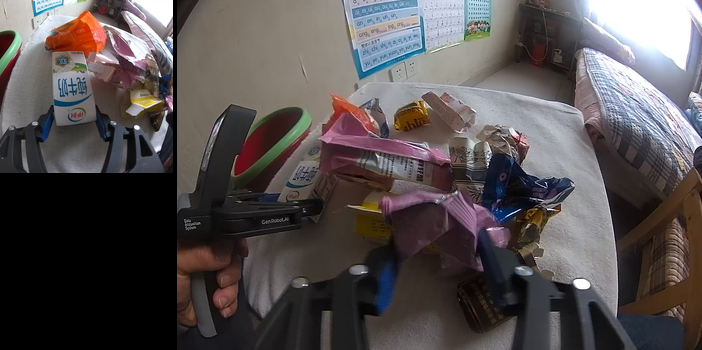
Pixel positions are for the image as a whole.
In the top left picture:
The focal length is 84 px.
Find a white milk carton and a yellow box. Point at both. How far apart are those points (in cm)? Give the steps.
White milk carton: pixel (72, 87), depth ≈ 10.5 cm
Yellow box: pixel (143, 101), depth ≈ 11.5 cm
Offset in the image plane ≈ 13.2 cm
Depth offset = 11.5 − 10.5 = 1.0 cm
Total distance = √(offset in the image plane² + depth offset²) = √(13.2² + 1.0²) = 13.2 cm
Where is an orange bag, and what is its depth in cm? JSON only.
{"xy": [78, 36], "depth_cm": 13.4}
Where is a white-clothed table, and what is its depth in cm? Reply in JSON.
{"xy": [27, 84], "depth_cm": 13.6}
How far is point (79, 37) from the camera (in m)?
0.135
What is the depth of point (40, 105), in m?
0.127
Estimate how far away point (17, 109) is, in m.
0.116
